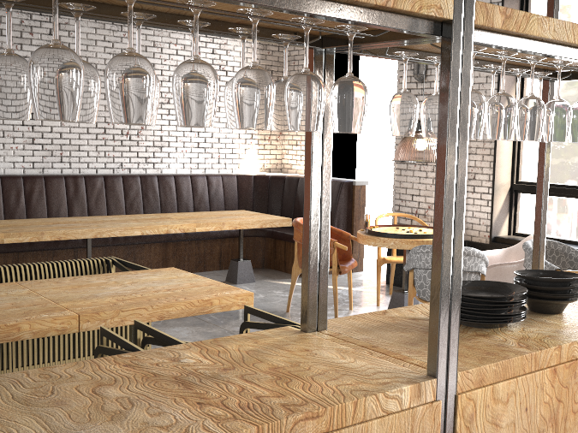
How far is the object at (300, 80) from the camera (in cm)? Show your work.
Endpoints: (304, 16), (303, 130)
Physical size ≈ 27.9 cm
Size in the image = sqrt((304 - 303)^2 + (130 - 16)^2) = 114 px
Focal length ≈ 760 px
Depth = focal length * physical size / size in the image = 760 * 27.9 / 114 = 186.0 cm
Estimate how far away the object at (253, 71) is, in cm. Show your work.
Endpoints: (254, 6), (253, 129)
Physical size ≈ 28.2 cm
Size in the image = sqrt((254 - 253)^2 + (129 - 6)^2) = 123 px
Depth = focal length * physical size / size in the image = 760 * 28.2 / 123 = 174.2 cm
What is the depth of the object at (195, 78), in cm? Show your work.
Endpoints: (191, 20), (192, 128)
Physical size ≈ 27.9 cm
Size in the image = sqrt((192 - 191)^2 + (128 - 20)^2) = 108 px
Depth = focal length * physical size / size in the image = 760 * 27.9 / 108 = 196.3 cm
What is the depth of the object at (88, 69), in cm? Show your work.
Endpoints: (76, 3), (93, 123)
Physical size ≈ 28.3 cm
Size in the image = sqrt((93 - 76)^2 + (123 - 3)^2) = 121 px
Depth = focal length * physical size / size in the image = 760 * 28.3 / 121 = 177.8 cm
